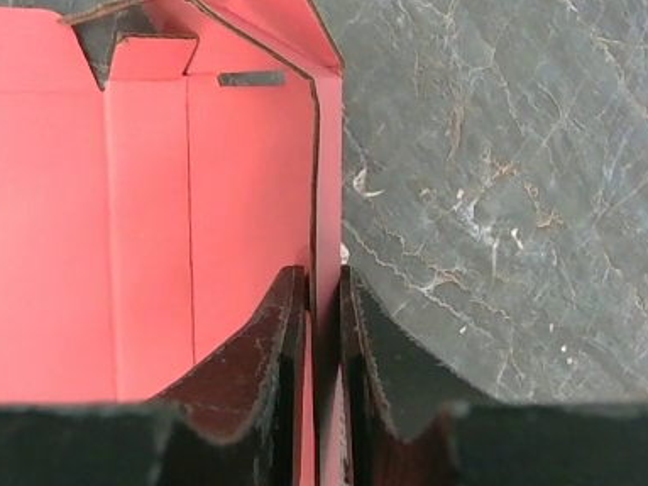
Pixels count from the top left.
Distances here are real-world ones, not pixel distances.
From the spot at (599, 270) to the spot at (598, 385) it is 5.3 cm.
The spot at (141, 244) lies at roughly 19.9 cm from the camera.
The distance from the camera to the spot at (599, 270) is 28.2 cm.
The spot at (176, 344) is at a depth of 20.9 cm.
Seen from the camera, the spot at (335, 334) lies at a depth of 12.6 cm.
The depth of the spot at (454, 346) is 25.7 cm.
